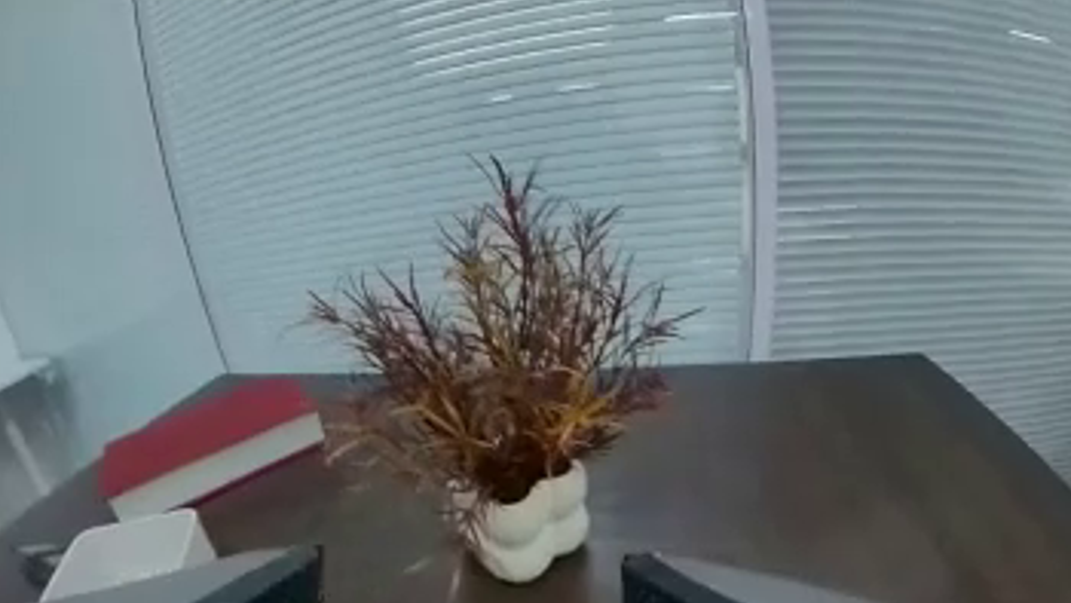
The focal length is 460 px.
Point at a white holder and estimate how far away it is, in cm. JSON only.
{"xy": [123, 549], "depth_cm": 33.5}
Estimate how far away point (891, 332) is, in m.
0.605
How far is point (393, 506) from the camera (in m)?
0.423
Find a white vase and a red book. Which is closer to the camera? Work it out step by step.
White vase: pixel (515, 515), depth: about 29.4 cm
Red book: pixel (215, 445), depth: about 48.1 cm
Compare the depths: 29.4 < 48.1
Answer: white vase
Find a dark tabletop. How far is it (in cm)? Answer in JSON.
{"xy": [867, 457], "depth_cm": 35.4}
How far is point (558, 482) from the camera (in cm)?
30.8
